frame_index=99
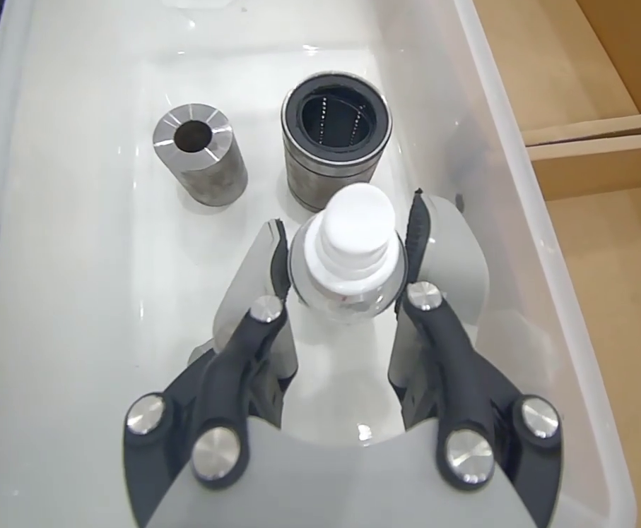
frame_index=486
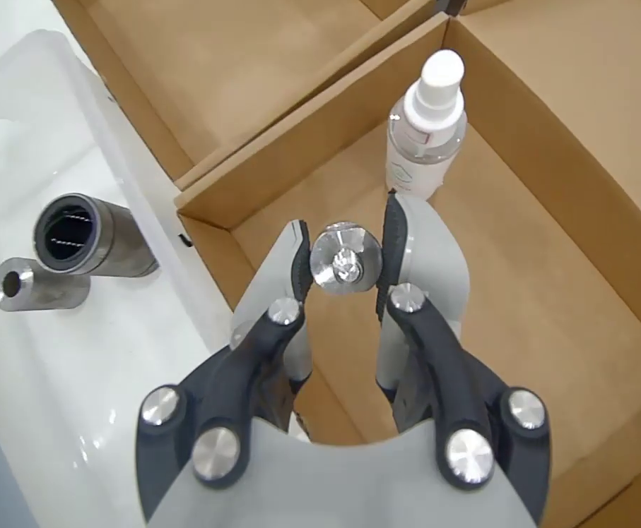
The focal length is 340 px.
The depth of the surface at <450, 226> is 24.2 cm.
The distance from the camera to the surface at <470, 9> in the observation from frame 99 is 13.1 cm.
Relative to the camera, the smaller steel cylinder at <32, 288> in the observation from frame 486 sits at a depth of 25.0 cm.
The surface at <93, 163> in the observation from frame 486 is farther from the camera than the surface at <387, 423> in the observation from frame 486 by 6.1 cm.
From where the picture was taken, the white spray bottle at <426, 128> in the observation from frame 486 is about 13.6 cm away.
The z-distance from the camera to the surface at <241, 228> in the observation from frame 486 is 27.4 cm.
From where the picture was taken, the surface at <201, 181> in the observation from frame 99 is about 17.5 cm away.
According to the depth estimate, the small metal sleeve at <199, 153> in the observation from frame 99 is 16.3 cm from the camera.
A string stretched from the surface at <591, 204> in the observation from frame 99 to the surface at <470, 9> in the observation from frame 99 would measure 17.4 cm.
